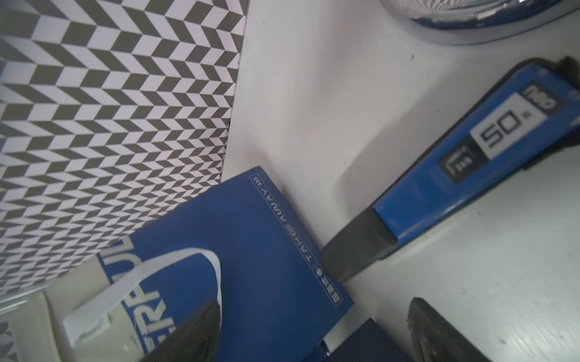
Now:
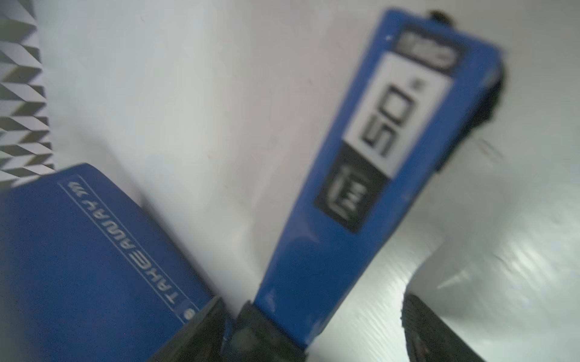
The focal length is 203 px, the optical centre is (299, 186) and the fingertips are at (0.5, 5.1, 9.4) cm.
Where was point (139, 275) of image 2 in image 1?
[291, 239]
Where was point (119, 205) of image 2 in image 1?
[275, 193]
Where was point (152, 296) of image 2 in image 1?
[298, 255]
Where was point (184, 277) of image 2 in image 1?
[313, 247]
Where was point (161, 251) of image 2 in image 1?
[298, 227]
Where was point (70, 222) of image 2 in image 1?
[253, 200]
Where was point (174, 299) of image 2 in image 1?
[310, 259]
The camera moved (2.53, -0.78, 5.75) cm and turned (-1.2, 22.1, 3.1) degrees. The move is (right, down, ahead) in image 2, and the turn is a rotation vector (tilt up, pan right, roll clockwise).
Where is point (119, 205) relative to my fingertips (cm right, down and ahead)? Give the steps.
In image 1: (275, 193)
Lens distortion: small
With the camera's turn undone = (275, 193) rotated by (1.2, -22.1, -3.1) degrees = (188, 193)
Parallax in x = 188 − 119 = 69 px
Pixels from centre = 188 − 299 = -111 px
Depth = (focal length × move right − pixels from centre × move ahead) / parallax = (203 × 2.53 − (-111) × 5.75) / 69 = (513.59 − (-638.25)) / 69 = 1151.84 / 69 = 16.7 cm
Right of the camera ≈ -14.9 cm
Down from the camera ≈ 1.4 cm
Offset = (right, down, depth) − fingertips = (-14.9, 1.4, 16.7) − (0.5, 5.1, 9.4) = (-15.4, -3.7, 7.3) cm
Would closing now pinch that exact spot? no
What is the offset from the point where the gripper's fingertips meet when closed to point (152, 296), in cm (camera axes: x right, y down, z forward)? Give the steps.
In image 1: (298, 255)
Lens distortion: small
With the camera's turn undone = (298, 255) rotated by (1.2, -22.1, -3.1) degrees = (220, 258)
Parallax in x = 220 − 152 = 68 px
Pixels from centre = 220 − 299 = -79 px
Depth = (focal length × move right − pixels from centre × move ahead) / parallax = (203 × 2.53 − (-79) × 5.75) / 68 = (513.59 − (-454.25)) / 68 = 967.84 / 68 = 14.2 cm
Right of the camera ≈ -10.4 cm
Down from the camera ≈ 7.2 cm
Offset = (right, down, depth) − fingertips = (-10.4, 7.2, 14.2) − (0.5, 5.1, 9.4) = (-10.9, 2.1, 4.8) cm
Would closing now pinch that exact spot? no
